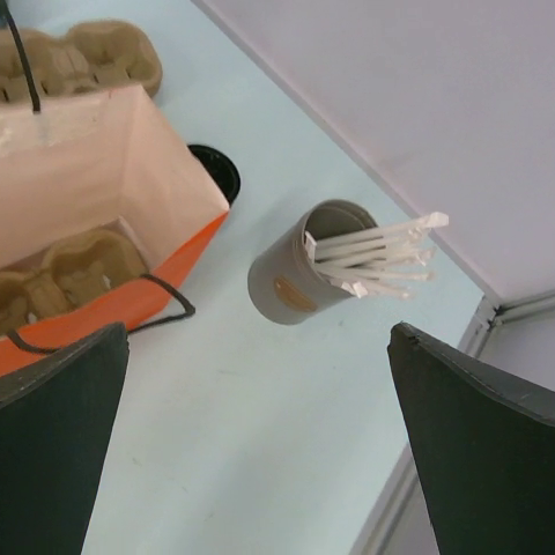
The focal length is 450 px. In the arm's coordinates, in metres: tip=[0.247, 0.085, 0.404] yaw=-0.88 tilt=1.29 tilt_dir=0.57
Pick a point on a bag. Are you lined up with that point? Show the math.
Bag: at (5, 182)
Where the gripper would land if lowered straight down: (121, 418)
Error right in the picture: about -0.122 m
Error up in the picture: about 0.153 m
Picture right, in the arm's axes = (cos(yaw), sin(yaw)) = (cos(-0.88), sin(-0.88)) = (0.637, -0.771)
Picture up, in the arm's axes = (-sin(yaw), cos(yaw)) = (0.771, 0.637)
Move = error right * picture right + error up * picture up = -0.122 * (0.637, -0.771) + 0.153 * (0.771, 0.637) = (0.040, 0.192) m
New position = tip + move = (0.247, 0.085) + (0.040, 0.192) = (0.287, 0.277) m
Length of the move = sqrt(0.040^2 + 0.192^2) = 0.196 m
Lined up (within 0.02 m)? 0.196 >= 0.02, so no
